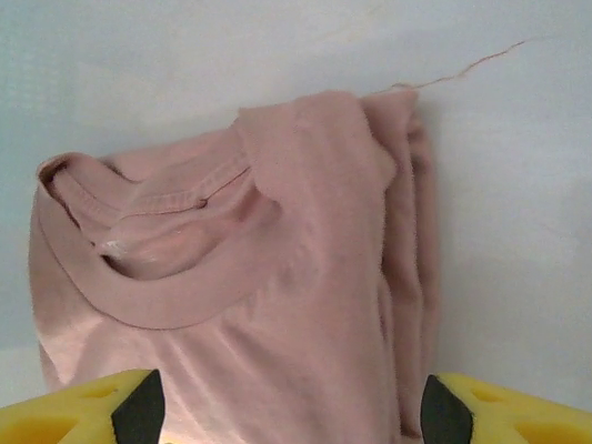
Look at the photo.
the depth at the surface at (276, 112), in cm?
16.7 cm.
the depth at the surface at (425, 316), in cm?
17.3 cm.
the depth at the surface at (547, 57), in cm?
15.3 cm.
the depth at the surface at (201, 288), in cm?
17.7 cm.
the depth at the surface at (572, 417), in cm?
7.0 cm.
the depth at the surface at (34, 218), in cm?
25.2 cm.
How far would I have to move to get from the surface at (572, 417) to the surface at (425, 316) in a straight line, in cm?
10.3 cm.
